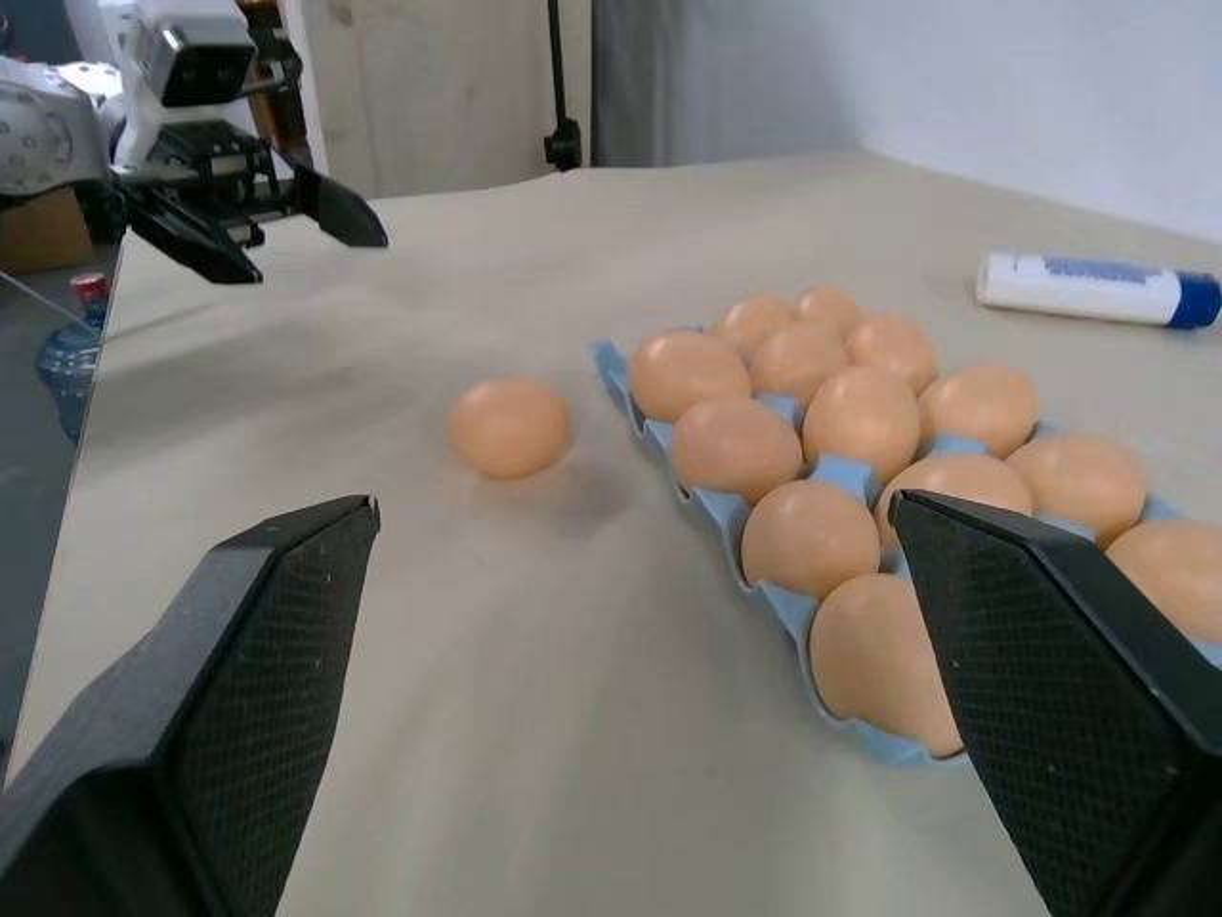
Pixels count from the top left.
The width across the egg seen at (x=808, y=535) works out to 0.040 m.
